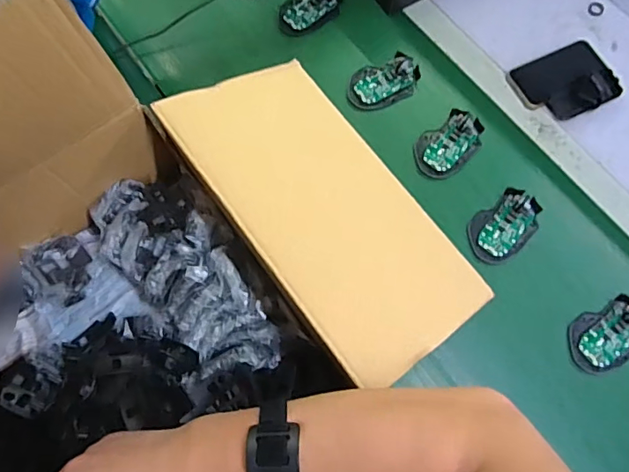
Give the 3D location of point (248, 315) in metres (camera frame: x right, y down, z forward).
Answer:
(-0.067, 0.082, 0.512)

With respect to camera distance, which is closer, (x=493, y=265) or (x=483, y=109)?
(x=493, y=265)

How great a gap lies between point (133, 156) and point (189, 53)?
0.315 meters

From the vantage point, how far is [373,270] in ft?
1.519

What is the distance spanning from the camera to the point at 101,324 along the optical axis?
1.860ft

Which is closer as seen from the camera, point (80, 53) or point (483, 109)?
point (80, 53)

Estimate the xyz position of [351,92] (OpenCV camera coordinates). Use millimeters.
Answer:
(58, -220, 769)

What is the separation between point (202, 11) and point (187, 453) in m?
0.695

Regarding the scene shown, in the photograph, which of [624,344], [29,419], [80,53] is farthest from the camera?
[624,344]

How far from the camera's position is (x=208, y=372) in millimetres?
501

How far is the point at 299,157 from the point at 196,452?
0.288 meters

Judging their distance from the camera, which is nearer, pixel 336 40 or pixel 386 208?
pixel 386 208

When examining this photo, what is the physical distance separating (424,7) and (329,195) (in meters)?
0.493

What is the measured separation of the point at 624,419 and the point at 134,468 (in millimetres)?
588

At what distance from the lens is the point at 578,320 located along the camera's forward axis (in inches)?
25.74

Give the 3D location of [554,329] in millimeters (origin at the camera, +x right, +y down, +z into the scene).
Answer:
(316, 124, 654)

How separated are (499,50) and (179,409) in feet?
2.286

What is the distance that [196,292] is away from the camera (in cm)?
51.5

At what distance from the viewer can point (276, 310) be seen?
0.531 metres

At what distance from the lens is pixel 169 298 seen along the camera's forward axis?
52.6 centimetres

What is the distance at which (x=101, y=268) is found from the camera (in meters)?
0.581

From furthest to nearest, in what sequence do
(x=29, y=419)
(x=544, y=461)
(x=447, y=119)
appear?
1. (x=447, y=119)
2. (x=29, y=419)
3. (x=544, y=461)

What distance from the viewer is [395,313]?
44.9 cm
